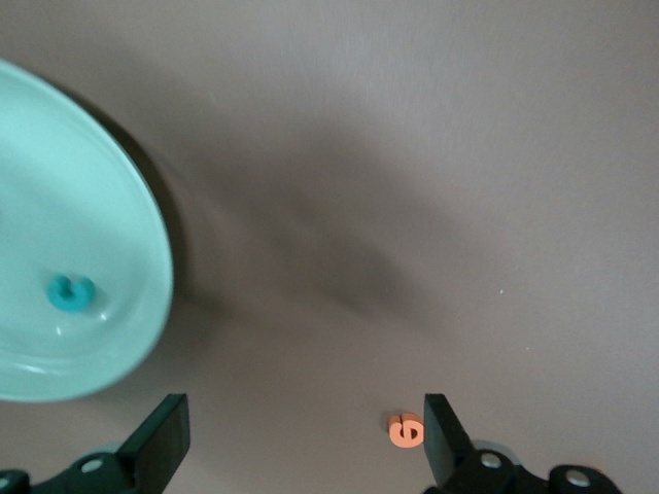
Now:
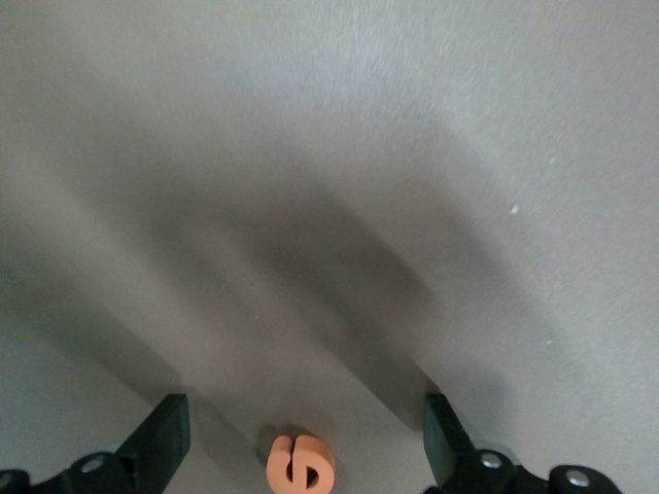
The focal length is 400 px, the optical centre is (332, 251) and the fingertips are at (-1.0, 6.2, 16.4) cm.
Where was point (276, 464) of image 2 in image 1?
[394, 430]
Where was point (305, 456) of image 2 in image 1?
[409, 423]
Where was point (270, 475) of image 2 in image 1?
[391, 436]
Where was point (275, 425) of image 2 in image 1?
[389, 410]
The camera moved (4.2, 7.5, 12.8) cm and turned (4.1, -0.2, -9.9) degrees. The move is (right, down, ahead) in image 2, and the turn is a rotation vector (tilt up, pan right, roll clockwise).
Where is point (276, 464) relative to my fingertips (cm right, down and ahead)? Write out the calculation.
Match in image 1: (394, 430)
Lens distortion: small
Corrected for the turn = (394, 430) rotated by (-4.1, 0.2, 9.9) degrees = (362, 474)
Shift in x = 362 − 276 = 86 px
Pixels from centre = 362 − 332 = 30 px
Depth = (focal length × move right − pixels from centre × move ahead) ÷ shift = (400 × 4.2 − 30 × 12.8) ÷ 86 = (1680 − 384) ÷ 86 = 1296 ÷ 86 = 15.1 cm
Right of the camera = (x − centre x) × depth ÷ focal length = (276 − 332) × 15.1 ÷ 400 = -2.1 cm
Down from the camera = (y − centre y) × depth ÷ focal length = (464 − 251) × 15.1 ÷ 400 = 8.0 cm
From the fingertips = (right, down, depth) − fingertips = (-2.1, 8.0, 15.1) − (-1.0, 6.2, 16.4) = (-1.1, 1.8, -1.3) cm
Between the fingers? maybe
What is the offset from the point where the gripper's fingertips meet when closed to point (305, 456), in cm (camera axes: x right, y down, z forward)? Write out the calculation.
Match in image 1: (409, 423)
Lens distortion: small
Corrected for the turn = (409, 423) rotated by (-4.1, 0.2, 9.9) degrees = (379, 469)
Shift in x = 379 − 305 = 74 px
Pixels from centre = 379 − 332 = 47 px
Depth = (focal length × move right − pixels from centre × move ahead) ÷ shift = (400 × 4.2 − 47 × 12.8) ÷ 74 = (1680 − 601.6) ÷ 74 = 1078.4 ÷ 74 = 14.6 cm
Right of the camera = (x − centre x) × depth ÷ focal length = (305 − 332) × 14.6 ÷ 400 = -1.0 cm
Down from the camera = (y − centre y) × depth ÷ focal length = (456 − 251) × 14.6 ÷ 400 = 7.5 cm
From the fingertips = (right, down, depth) − fingertips = (-1.0, 7.5, 14.6) − (-1.0, 6.2, 16.4) = (0.0, 1.3, -1.8) cm
Between the fingers? maybe
